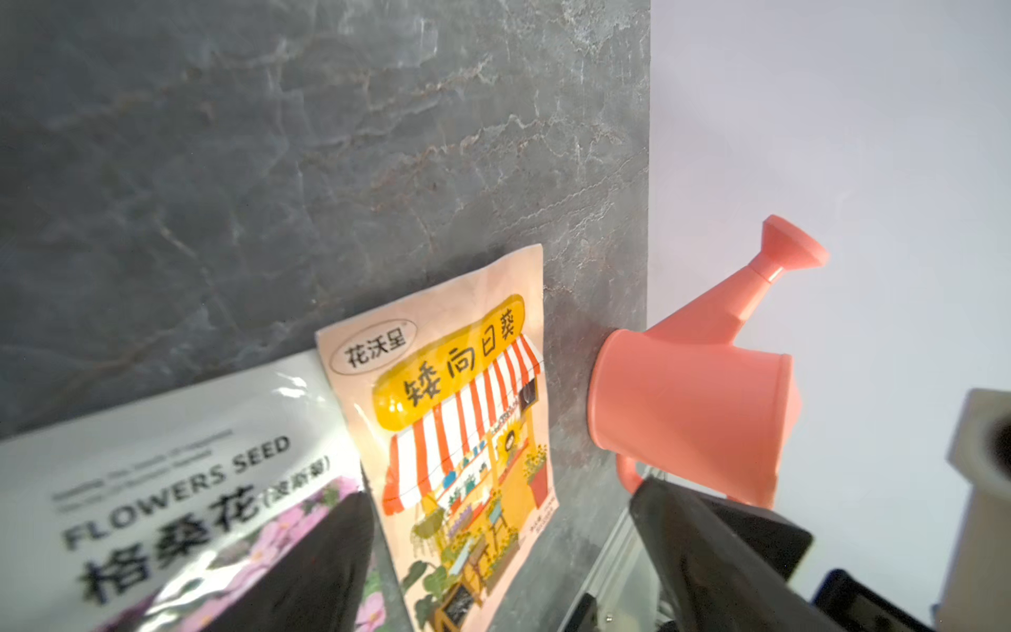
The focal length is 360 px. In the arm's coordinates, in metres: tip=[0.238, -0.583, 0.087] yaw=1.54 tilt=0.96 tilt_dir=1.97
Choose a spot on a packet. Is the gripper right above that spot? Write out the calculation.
Packet: at (433, 363)
Spot straight below the gripper: (389, 448)
Gap right in the picture ≈ 0.019 m
Gap up in the picture ≈ 0.027 m
Picture right, in the arm's axes = (cos(yaw), sin(yaw)) = (cos(1.54), sin(1.54)) = (0.031, 1.000)
Picture up, in the arm's axes = (-sin(yaw), cos(yaw)) = (-1.000, 0.031)
Move = gap right × picture right + gap up × picture up = 0.019 × (0.031, 1.000) + 0.027 × (-1.000, 0.031) = (-0.026, 0.020) m
Goal = tip + move = (0.238, -0.583) + (-0.026, 0.020) = (0.212, -0.563) m
Length of the move = √((-0.026)² + 0.020²) = 0.033 m
Lined up (within 0.02 m)? 0.033 ≥ 0.02, so no
